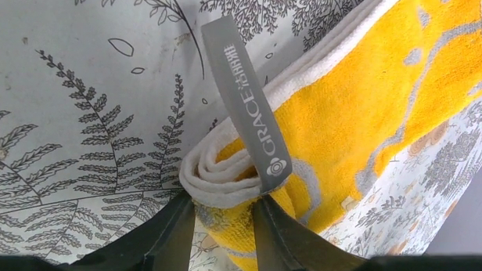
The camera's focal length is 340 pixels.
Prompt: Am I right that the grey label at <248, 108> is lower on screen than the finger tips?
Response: No.

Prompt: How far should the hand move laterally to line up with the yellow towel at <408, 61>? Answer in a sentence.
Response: Measured left/right from the fingertips, the yellow towel at <408, 61> sits 10.4 centimetres right.

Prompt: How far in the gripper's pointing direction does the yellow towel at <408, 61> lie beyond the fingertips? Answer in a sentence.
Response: The axial distance from the jaws to the yellow towel at <408, 61> is 8.0 centimetres.

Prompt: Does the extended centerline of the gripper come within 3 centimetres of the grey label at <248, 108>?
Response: no

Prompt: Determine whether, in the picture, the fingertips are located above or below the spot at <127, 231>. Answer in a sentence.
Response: The fingertips appear above the spot at <127, 231> in the picture.

